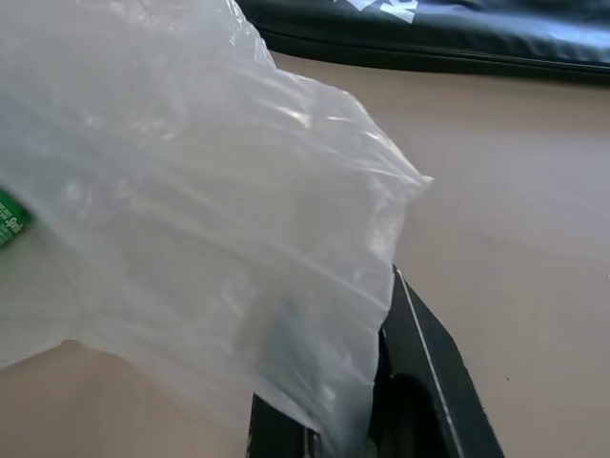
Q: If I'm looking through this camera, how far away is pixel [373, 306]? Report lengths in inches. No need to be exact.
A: 3 inches
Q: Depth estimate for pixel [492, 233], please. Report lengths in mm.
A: 207 millimeters
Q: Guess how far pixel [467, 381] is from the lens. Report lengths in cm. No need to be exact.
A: 6 centimeters
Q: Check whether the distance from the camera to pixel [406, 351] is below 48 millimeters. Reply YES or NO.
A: NO
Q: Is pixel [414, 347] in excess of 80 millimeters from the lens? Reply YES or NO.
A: NO
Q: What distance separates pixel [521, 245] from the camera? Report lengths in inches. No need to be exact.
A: 8 inches
